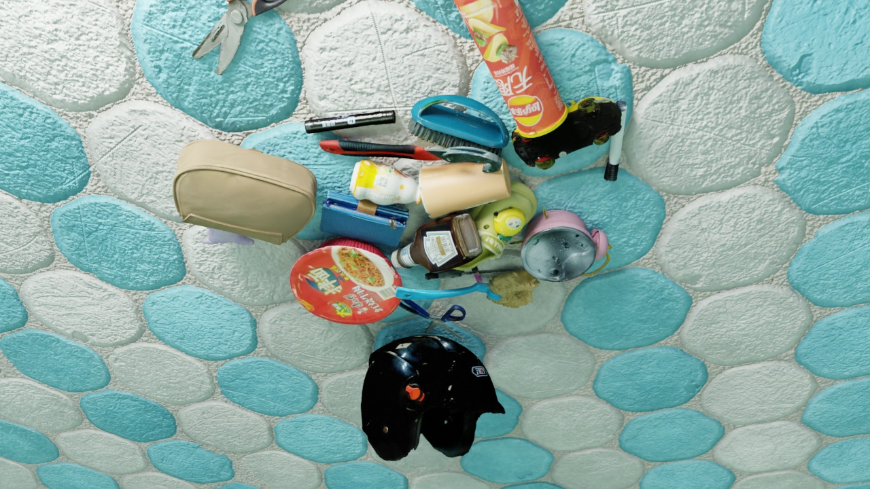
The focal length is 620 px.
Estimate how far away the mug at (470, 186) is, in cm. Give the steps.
Edges: (419, 195), (508, 173)
True size across the line of sight ≈ 13.5 cm
Size in pixels = √((508 - 419)² + (195 - 173)²) = 92 px
Depth = focal length · true size / size in pixels = 620 · 13.5 / 92 = 91.0 cm
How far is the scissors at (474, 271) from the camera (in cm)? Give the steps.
Edges: (424, 276), (524, 269)
True size across the line of sight ≈ 16.6 cm
Size in pixels = √((524 - 424)² + (276 - 269)²) = 100 px
Depth = focal length · true size / size in pixels = 620 · 16.6 / 100 = 102.9 cm
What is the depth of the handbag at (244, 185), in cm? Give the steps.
Edges: (175, 174), (315, 208)
True size across the line of sight ≈ 21.6 cm
Size in pixels = √((315 - 175)² + (208 - 174)²) = 144 px
Depth = focal length · true size / size in pixels = 620 · 21.6 / 144 = 93.0 cm
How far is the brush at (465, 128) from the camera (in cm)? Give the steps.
Edges: (409, 121), (509, 137)
True size across the line of sight ≈ 14.0 cm
Size in pixels = √((509 - 409)² + (137 - 121)²) = 101 px
Depth = focal length · true size / size in pixels = 620 · 14.0 / 101 = 85.9 cm
